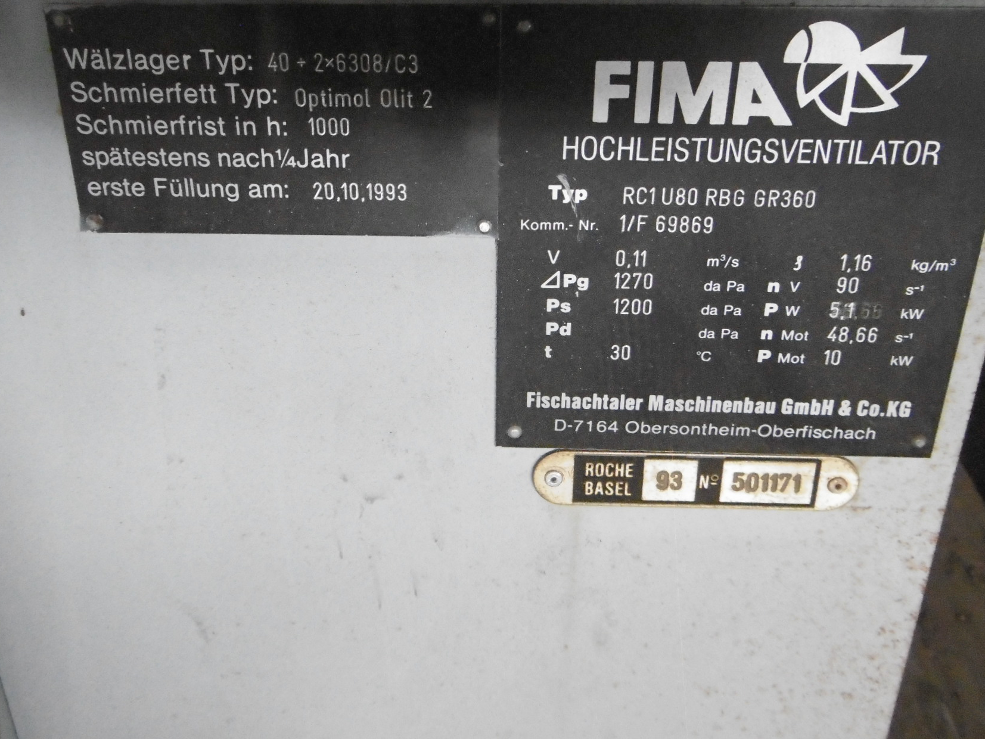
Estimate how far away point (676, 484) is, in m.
0.267
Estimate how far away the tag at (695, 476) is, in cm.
26.8
